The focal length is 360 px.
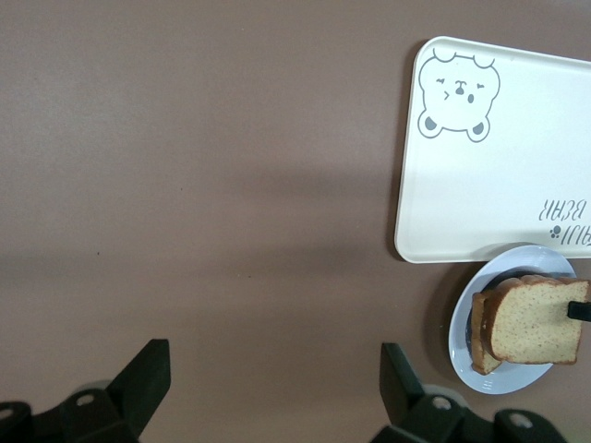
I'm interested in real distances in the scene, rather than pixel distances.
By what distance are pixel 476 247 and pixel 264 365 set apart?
12.68 inches

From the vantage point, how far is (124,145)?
34.9 centimetres

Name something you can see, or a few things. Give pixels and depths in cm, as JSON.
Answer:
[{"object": "plate", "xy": [461, 346], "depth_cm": 47.7}]

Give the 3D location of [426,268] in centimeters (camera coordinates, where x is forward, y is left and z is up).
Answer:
(47.2, -16.9, -5.6)

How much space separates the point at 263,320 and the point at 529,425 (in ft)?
1.16

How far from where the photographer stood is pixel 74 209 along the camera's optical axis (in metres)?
0.35

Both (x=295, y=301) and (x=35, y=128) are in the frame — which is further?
(x=295, y=301)

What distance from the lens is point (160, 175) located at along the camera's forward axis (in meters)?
0.36

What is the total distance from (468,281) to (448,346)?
0.326 feet

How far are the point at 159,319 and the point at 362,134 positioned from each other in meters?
0.31

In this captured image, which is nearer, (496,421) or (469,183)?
(496,421)

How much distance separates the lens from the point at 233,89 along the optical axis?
1.200 feet

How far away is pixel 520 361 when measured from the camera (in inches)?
18.05

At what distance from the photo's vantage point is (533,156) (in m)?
0.48

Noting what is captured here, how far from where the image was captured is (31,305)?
13.97 inches

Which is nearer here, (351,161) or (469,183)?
(351,161)

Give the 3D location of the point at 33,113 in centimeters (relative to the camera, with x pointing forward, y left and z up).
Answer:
(32.4, 24.2, 10.2)

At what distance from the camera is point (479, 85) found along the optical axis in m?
0.44
